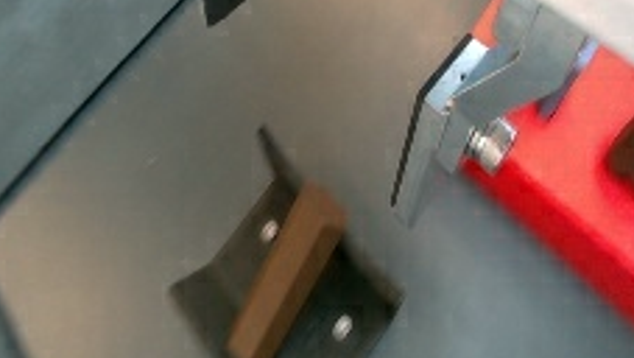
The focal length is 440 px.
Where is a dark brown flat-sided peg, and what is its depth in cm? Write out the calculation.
Location: (314, 227)
Edge pixels: (261, 268), (309, 292)
Apparent size = √((309 - 261)² + (292 - 268)²) = 54 px
Actual size ≈ 3.2 cm
Depth = focal length × actual size / apparent size = 440 × 3.2 / 54 = 26.1 cm
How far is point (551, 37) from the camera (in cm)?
8.4
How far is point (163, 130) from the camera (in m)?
0.380
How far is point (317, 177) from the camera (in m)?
0.349
